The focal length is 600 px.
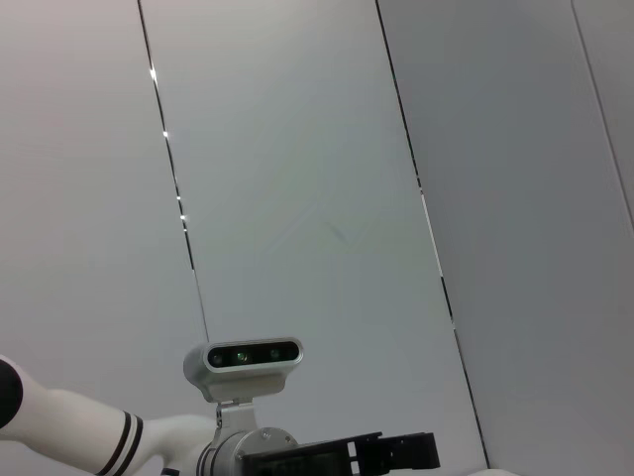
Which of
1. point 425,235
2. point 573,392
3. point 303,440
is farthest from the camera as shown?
point 425,235

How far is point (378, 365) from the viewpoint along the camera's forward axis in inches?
38.51

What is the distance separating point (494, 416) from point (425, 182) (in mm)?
398

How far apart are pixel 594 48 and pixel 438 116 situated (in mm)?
313

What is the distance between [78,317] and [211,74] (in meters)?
0.417

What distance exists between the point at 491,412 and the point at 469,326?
0.139 metres

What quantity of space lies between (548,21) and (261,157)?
0.454 metres

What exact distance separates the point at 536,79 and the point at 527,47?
0.044 m

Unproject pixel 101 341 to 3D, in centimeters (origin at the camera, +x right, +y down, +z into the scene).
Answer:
(-31.1, 14.3, 84.7)

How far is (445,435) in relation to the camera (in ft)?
3.284

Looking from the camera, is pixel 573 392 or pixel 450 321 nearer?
pixel 573 392

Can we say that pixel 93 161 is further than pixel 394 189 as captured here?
No

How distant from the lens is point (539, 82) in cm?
75.9

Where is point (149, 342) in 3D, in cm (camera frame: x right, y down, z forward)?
(-25.1, 14.8, 86.7)

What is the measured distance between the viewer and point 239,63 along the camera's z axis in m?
0.965

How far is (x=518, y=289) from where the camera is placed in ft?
2.825

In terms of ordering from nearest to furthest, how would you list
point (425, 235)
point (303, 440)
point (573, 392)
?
point (573, 392) → point (303, 440) → point (425, 235)

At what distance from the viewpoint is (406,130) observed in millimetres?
1055

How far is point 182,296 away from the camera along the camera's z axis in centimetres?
89.1

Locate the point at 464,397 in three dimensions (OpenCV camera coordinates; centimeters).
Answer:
(23.8, 26.7, 102.1)

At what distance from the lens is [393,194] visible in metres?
1.028

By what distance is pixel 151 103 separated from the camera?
0.913 m

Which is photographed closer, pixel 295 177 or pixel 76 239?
pixel 76 239
